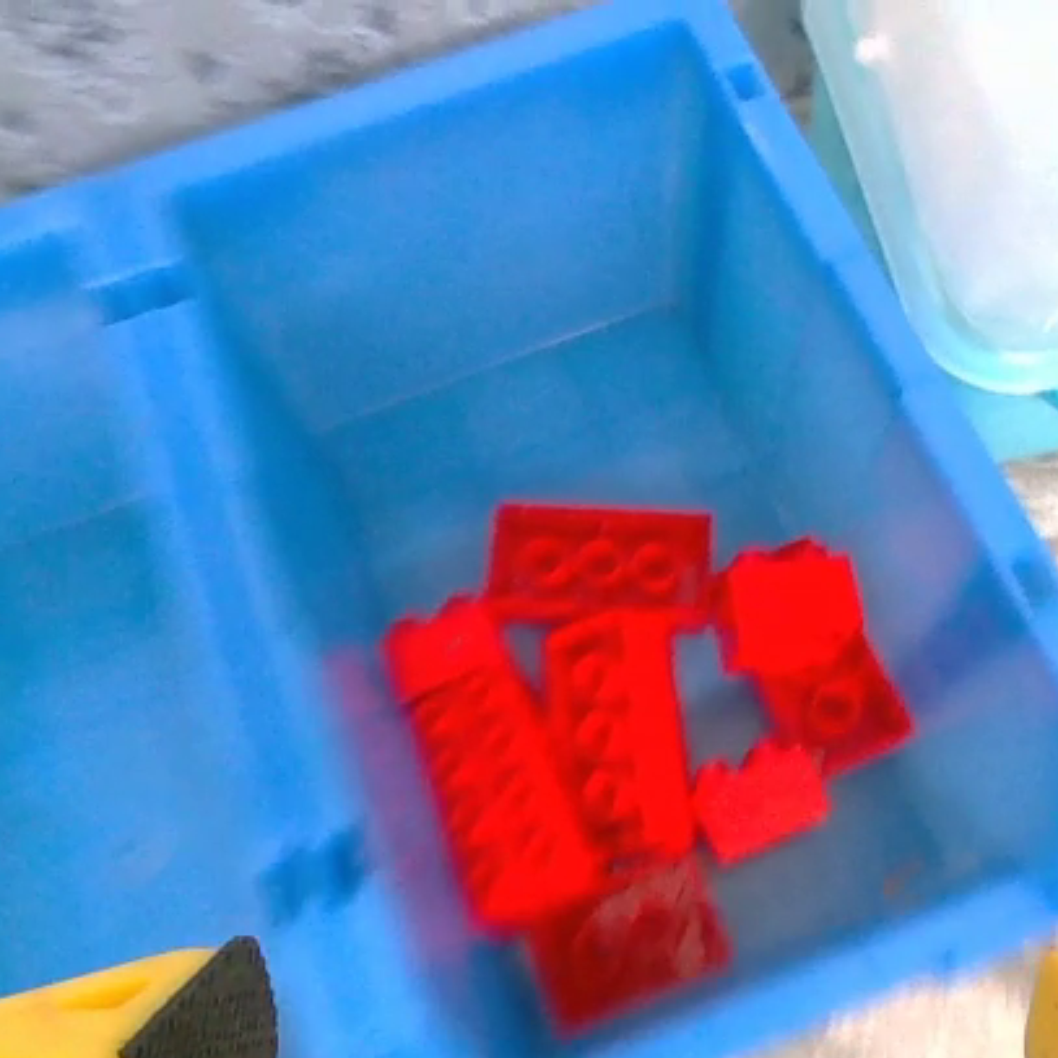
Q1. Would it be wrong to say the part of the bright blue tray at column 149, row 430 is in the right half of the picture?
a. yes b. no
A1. a

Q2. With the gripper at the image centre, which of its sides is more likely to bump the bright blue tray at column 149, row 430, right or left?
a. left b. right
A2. a

